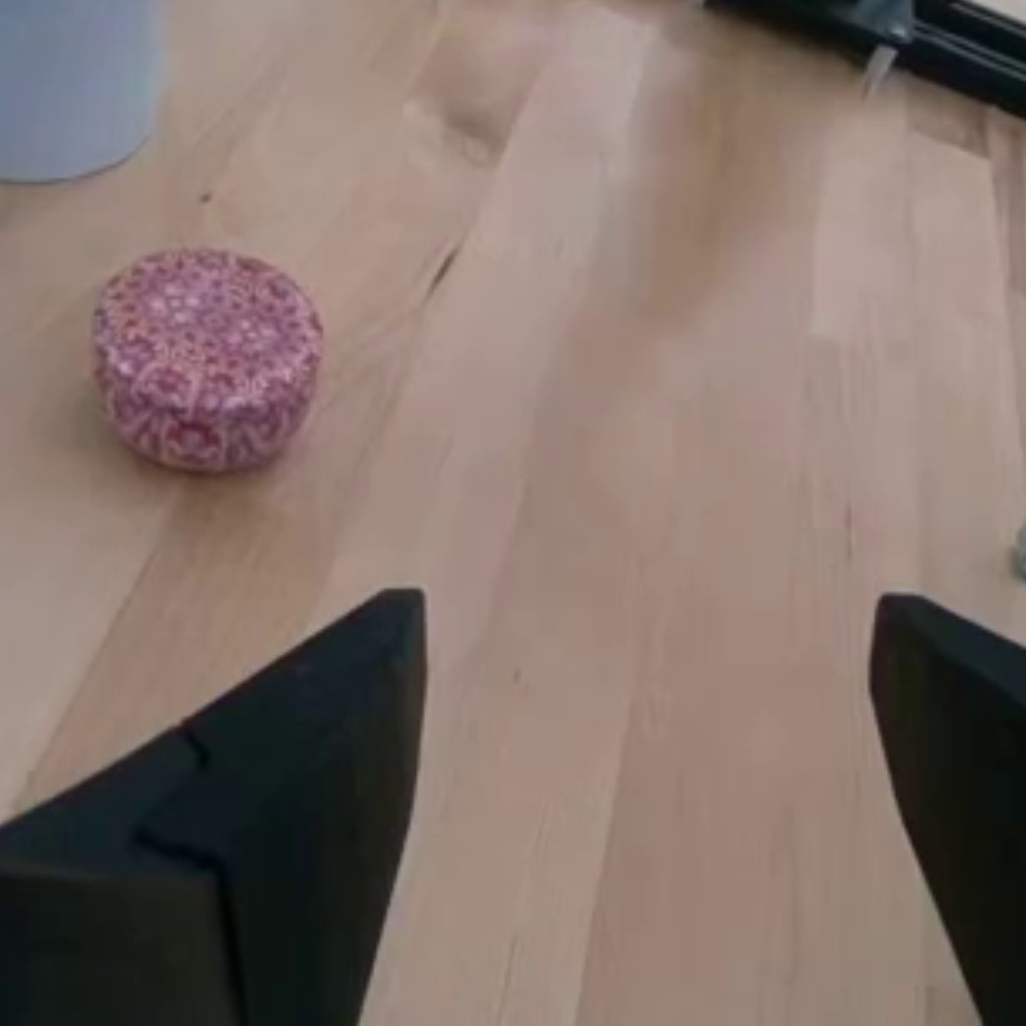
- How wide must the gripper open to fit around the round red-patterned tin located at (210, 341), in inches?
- Approx. 2.3 inches
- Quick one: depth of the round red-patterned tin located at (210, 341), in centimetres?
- Approx. 30.0 centimetres
